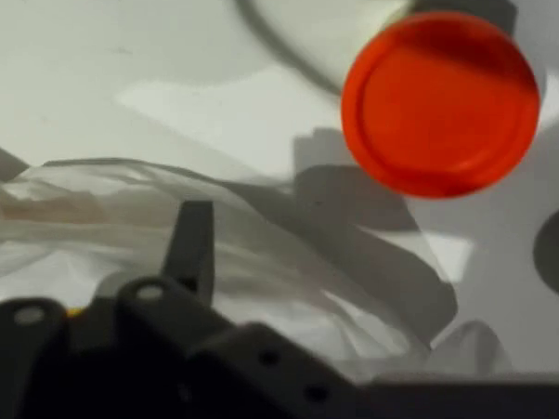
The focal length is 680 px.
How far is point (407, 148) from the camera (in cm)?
18.7
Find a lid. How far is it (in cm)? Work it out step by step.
Pixel: (441, 91)
Opposite edges: (342, 104), (539, 104)
Span in the image = 539 - 342 = 197 px
True span ~ 5.1 cm
Depth = focal length * true span / span in the image = 680 * 5.1 / 197 = 17.6 cm
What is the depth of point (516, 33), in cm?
21.9
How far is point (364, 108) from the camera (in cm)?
18.4
